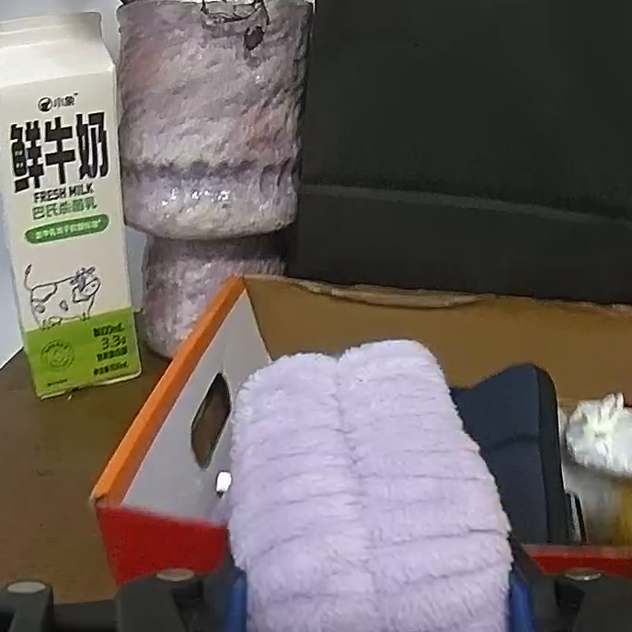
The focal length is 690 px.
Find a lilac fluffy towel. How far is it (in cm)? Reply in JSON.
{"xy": [367, 525], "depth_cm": 11.8}
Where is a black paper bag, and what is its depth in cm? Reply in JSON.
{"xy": [521, 60], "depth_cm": 35.3}
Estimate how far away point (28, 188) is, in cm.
33.8
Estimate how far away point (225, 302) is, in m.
0.365
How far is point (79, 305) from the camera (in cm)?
38.5
